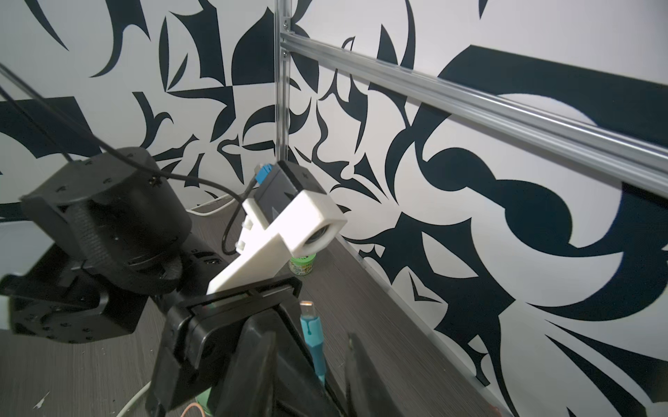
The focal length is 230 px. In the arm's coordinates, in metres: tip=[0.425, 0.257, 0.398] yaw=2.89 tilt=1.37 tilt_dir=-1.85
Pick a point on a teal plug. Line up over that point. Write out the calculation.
Teal plug: pixel (310, 327)
Going straight down, the gripper lands at: (313, 383)
Error right in the picture ≈ -0.004 m
Error up in the picture ≈ 0.015 m
Picture right, in the arm's axes = (cos(yaw), sin(yaw)) = (cos(2.89), sin(2.89)) = (-0.969, 0.249)
Picture up, in the arm's axes = (-sin(yaw), cos(yaw)) = (-0.249, -0.969)
Move = error right × picture right + error up × picture up = -0.004 × (-0.969, 0.249) + 0.015 × (-0.249, -0.969) = (0.000, -0.016) m
New position = tip + move = (0.425, 0.257) + (0.000, -0.016) = (0.425, 0.241) m
Length of the move = √(0.000² + (-0.016)²) = 0.016 m
Already lined up (within 0.02 m)? 0.016 < 0.02, so yes
